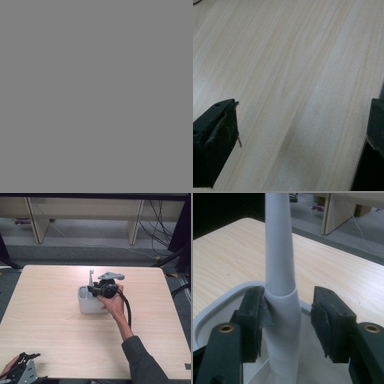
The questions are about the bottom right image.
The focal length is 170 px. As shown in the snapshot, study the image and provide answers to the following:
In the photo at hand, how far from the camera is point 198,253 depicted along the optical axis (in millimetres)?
376

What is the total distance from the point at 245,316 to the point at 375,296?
0.904 feet

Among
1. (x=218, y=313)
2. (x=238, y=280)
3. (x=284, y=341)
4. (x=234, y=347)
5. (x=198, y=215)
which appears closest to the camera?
(x=234, y=347)

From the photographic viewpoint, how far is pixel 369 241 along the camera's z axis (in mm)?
1861

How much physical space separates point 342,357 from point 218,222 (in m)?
0.753

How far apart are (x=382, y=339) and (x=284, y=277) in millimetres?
47

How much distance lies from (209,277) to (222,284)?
0.119 feet

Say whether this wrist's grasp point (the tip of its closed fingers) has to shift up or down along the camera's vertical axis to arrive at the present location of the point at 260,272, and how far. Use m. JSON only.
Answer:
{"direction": "up", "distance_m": 0.038}

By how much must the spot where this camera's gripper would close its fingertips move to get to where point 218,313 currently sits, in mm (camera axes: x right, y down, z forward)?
(-55, 14, 22)

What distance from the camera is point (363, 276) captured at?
1.093 feet

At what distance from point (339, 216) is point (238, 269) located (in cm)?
187.6

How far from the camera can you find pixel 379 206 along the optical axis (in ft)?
4.870

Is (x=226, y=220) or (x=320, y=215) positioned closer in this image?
(x=226, y=220)

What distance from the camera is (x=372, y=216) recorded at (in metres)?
2.270

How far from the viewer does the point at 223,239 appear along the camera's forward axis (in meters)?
0.420

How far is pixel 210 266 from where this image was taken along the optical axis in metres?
0.342

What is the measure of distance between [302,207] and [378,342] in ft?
8.871

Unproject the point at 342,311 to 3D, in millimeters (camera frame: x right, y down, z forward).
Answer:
(23, 10, 77)

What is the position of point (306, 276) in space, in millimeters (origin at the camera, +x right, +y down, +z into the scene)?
(32, -23, 326)

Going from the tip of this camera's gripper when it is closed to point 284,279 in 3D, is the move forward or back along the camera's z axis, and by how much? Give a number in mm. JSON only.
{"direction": "back", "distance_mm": 27}

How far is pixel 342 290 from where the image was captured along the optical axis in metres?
0.306

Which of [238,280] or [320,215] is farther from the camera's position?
[320,215]

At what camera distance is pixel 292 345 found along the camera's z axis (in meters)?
0.103

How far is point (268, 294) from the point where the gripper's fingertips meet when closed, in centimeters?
2.4

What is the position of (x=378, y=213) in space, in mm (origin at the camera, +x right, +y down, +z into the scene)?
(1138, -954, 2316)

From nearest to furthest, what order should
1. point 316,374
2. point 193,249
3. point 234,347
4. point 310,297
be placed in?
point 234,347 → point 316,374 → point 310,297 → point 193,249

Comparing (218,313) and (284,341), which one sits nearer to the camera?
(284,341)
